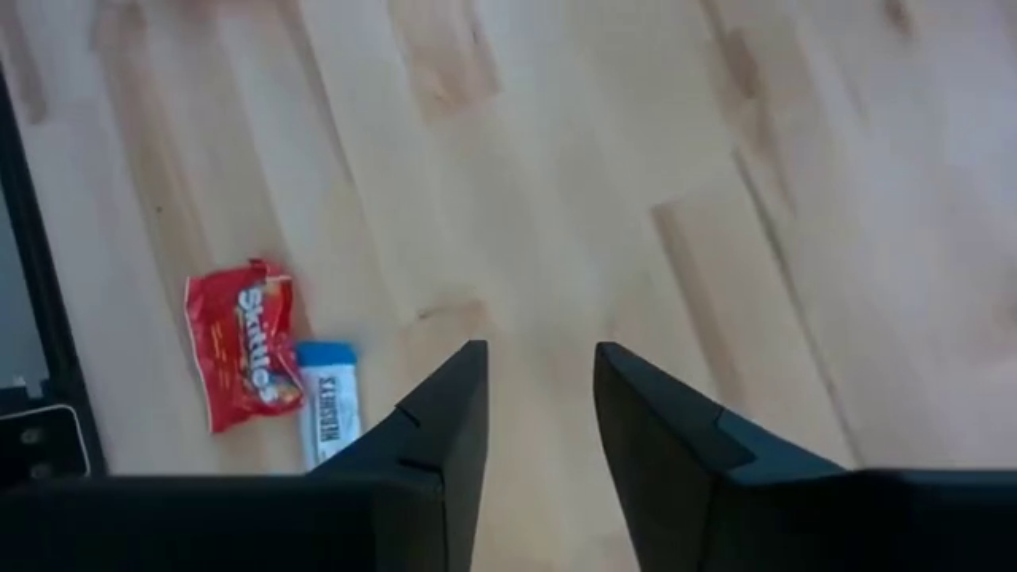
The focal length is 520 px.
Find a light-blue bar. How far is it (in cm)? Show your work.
Location: (331, 404)
Opposite edges: (304, 404), (358, 401)
Size in pixels = sqrt((358 - 304)**2 + (404 - 401)**2) = 54 px
Actual size ~ 2.7 cm
Depth = focal length * actual size / size in pixels = 520 * 2.7 / 54 = 26.0 cm
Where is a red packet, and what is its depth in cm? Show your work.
Location: (240, 345)
Opposite edges: (231, 267), (266, 416)
Size in pixels = sqrt((266 - 231)**2 + (416 - 267)**2) = 153 px
Actual size ~ 7.8 cm
Depth = focal length * actual size / size in pixels = 520 * 7.8 / 153 = 26.5 cm
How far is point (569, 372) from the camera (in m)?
0.240
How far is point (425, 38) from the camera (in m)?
0.260
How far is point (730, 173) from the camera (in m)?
0.232
